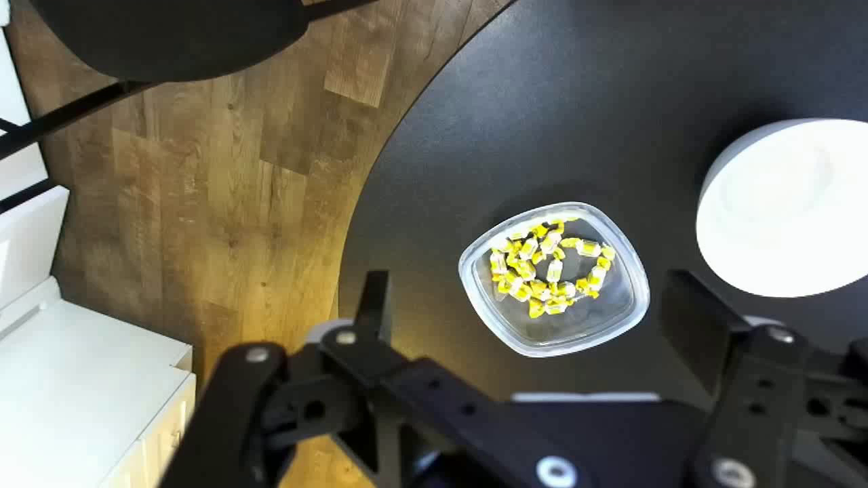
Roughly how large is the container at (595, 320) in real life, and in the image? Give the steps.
True size ≈ 18.3 cm
Opposite edges: (478, 315), (632, 247)
Apparent size = √((632 − 478)² + (315 − 247)²) = 168 px
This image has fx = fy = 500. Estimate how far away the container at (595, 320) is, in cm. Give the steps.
Depth = focal length × true size ÷ apparent size = 500 × 18.3 ÷ 168 = 54.5 cm
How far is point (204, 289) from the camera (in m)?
1.651
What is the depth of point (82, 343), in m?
1.633
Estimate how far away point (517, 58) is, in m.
0.454
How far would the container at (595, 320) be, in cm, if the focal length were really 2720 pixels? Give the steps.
Depth = focal length × true size ÷ apparent size = 2720 × 18.3 ÷ 168 = 296.3 cm
